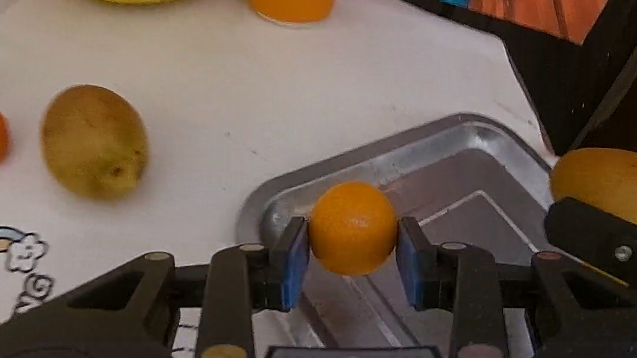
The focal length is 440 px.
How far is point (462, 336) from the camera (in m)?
0.065
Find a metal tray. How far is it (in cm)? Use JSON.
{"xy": [461, 173], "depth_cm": 27.6}
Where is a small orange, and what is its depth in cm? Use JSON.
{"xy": [353, 221], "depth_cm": 13.8}
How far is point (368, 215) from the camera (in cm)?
13.9
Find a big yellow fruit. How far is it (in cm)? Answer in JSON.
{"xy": [95, 146], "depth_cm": 17.0}
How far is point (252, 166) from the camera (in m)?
0.244
